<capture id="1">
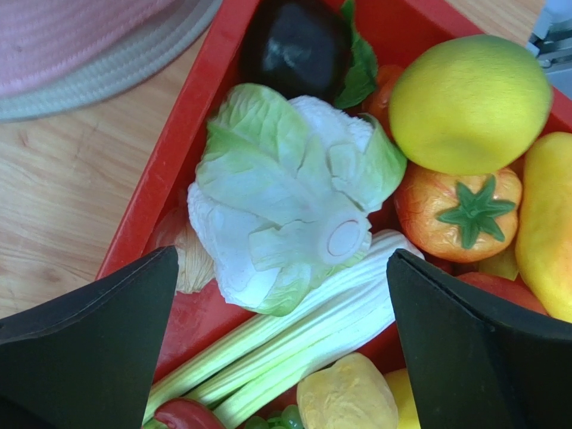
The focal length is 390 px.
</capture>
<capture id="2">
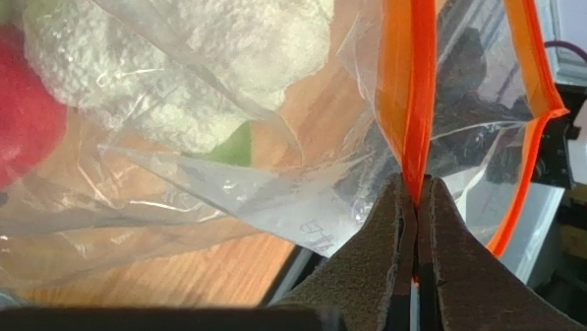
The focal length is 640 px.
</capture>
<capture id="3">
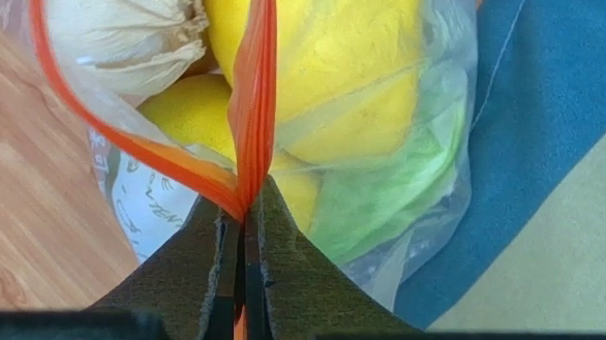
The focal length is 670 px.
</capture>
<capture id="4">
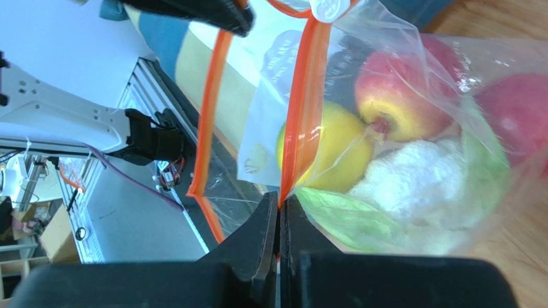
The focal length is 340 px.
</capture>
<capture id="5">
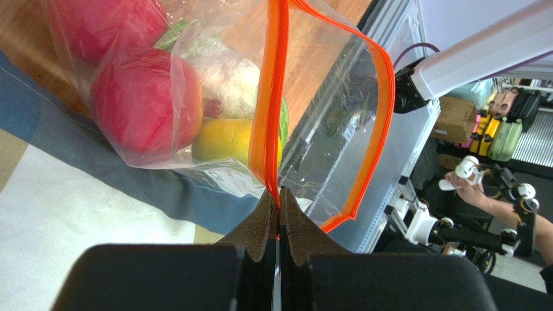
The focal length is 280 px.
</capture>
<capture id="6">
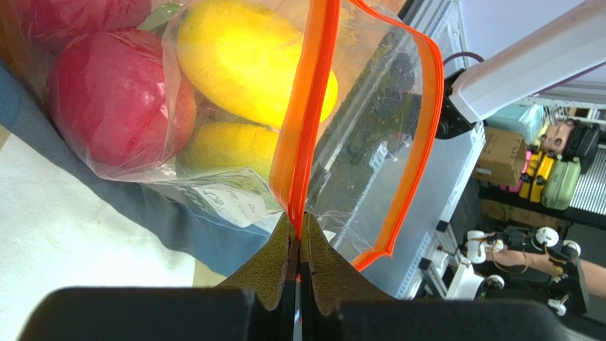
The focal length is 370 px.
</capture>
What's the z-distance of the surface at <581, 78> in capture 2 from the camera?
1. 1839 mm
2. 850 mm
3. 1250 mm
2
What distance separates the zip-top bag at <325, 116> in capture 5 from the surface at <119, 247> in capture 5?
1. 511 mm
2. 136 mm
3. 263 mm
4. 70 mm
1
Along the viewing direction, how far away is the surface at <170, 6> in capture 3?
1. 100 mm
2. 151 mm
2
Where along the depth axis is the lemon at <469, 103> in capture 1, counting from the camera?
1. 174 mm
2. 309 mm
1
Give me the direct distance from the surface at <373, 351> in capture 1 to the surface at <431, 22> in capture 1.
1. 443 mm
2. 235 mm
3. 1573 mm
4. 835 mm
2
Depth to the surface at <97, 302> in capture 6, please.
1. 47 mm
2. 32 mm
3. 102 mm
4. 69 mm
2
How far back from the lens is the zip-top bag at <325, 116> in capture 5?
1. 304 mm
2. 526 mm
2
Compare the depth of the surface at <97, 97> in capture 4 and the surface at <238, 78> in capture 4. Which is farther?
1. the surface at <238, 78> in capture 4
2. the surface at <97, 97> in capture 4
2
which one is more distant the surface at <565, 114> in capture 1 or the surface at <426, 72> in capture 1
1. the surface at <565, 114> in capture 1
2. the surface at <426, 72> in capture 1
1
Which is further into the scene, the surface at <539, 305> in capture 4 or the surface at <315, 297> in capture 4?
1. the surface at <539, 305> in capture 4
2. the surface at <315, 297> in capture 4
1
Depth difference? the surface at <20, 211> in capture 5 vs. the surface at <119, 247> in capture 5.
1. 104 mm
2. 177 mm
1
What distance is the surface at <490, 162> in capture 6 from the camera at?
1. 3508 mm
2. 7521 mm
1
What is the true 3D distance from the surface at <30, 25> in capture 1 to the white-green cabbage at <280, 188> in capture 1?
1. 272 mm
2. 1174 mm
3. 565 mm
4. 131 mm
4
